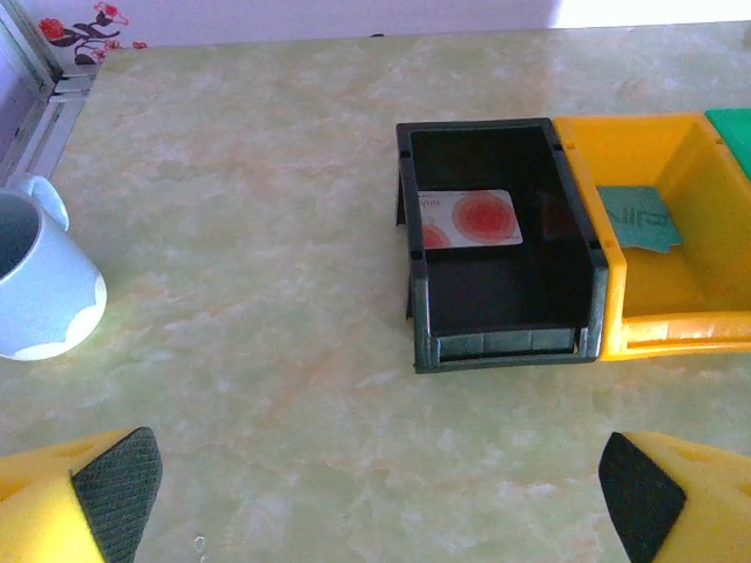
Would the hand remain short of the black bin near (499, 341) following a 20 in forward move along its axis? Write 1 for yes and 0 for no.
0
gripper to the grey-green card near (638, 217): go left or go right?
Right.
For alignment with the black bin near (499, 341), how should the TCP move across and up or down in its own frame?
3.0 in right / 4.2 in down.
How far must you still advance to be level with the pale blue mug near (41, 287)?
6.8 in.
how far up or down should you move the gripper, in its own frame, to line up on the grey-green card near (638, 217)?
2.6 in down.
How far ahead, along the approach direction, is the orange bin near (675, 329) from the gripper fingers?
7.0 in.
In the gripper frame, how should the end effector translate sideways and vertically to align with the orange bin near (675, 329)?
7.5 in right / 3.9 in down.
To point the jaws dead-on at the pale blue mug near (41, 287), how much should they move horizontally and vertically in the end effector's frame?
8.4 in left / 2.8 in down.
